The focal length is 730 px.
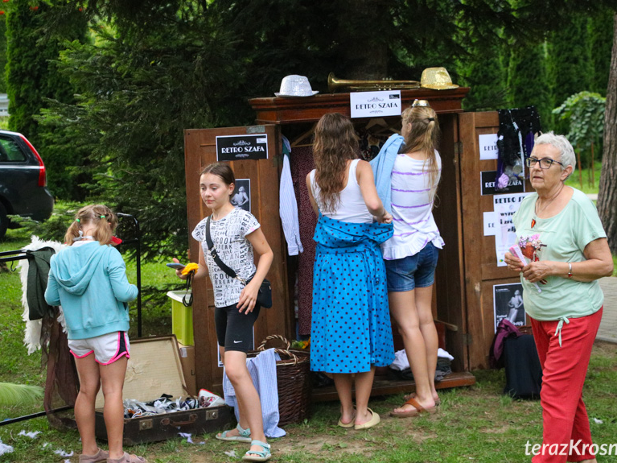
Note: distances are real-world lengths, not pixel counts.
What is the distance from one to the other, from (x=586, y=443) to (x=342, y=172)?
2.03 m

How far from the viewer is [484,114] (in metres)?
5.42

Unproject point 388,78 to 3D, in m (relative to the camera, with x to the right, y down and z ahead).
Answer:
(0.73, -1.41, 6.75)

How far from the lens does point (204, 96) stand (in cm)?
597

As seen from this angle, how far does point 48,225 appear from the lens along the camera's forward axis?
676 cm

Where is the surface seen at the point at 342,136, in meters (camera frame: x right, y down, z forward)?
(0.21, -0.59, 4.53)

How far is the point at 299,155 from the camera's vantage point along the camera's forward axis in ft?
18.4

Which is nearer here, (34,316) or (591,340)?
(591,340)

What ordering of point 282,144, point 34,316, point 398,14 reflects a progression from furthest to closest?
point 398,14
point 282,144
point 34,316

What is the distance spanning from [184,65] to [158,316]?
3.16 metres

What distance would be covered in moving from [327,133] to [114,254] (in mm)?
1477

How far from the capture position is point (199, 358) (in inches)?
199

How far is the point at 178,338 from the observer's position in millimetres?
5512

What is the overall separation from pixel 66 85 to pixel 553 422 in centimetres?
1347

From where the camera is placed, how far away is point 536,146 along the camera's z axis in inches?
139

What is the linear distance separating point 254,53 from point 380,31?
109cm

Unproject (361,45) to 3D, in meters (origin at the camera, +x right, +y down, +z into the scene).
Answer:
(0.46, -1.61, 6.35)

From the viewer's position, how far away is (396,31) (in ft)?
20.0

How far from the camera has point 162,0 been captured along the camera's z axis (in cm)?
615

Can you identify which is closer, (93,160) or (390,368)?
(390,368)

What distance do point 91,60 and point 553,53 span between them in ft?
70.5

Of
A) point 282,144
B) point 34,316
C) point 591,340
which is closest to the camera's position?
point 591,340

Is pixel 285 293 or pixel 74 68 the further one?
pixel 74 68
